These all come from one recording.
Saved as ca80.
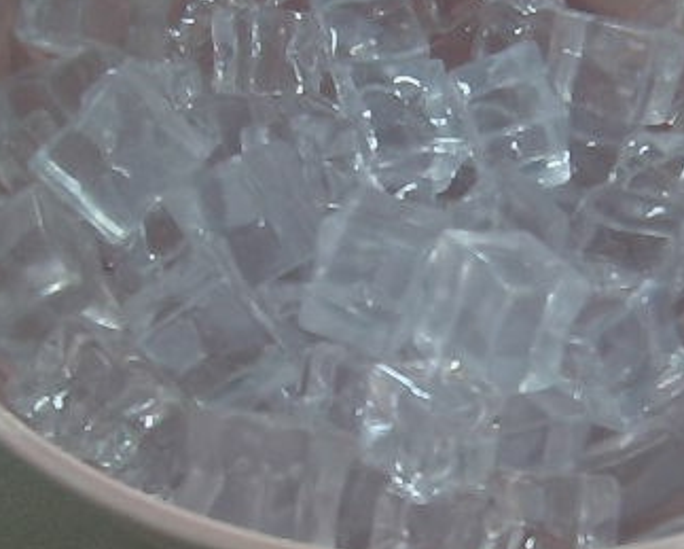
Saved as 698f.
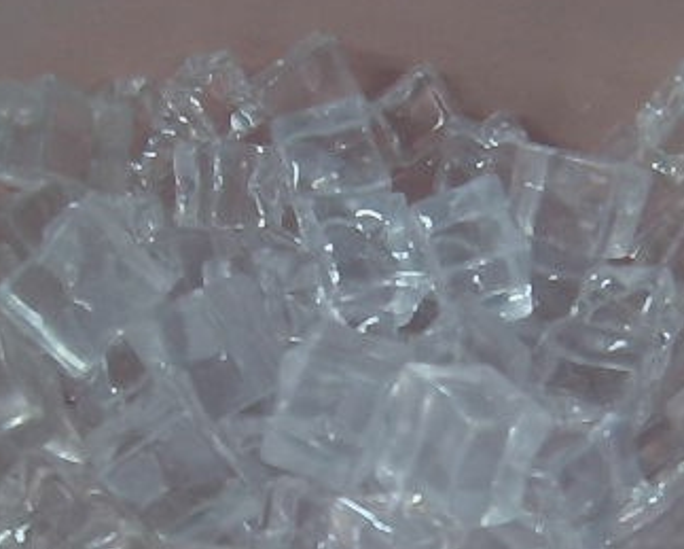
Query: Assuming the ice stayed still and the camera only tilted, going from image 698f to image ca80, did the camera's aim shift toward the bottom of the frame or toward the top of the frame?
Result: toward the bottom of the frame
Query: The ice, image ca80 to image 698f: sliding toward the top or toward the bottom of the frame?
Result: toward the bottom
